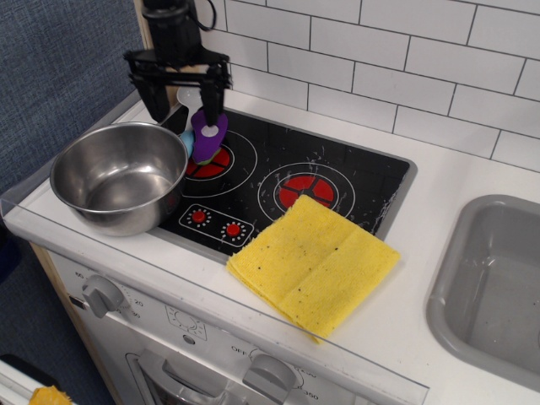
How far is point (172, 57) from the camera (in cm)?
45.9
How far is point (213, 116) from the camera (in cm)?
48.8
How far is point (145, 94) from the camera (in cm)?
49.0
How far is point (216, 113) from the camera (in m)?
0.487
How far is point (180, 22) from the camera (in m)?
0.443
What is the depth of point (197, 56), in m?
0.468
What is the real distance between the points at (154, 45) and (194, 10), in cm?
5.0
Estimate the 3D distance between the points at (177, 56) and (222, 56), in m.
0.040
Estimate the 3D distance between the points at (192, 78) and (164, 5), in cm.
7.1
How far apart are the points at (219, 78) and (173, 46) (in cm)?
4.9
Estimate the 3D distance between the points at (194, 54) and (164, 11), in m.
0.050
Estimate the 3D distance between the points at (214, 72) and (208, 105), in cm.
3.3
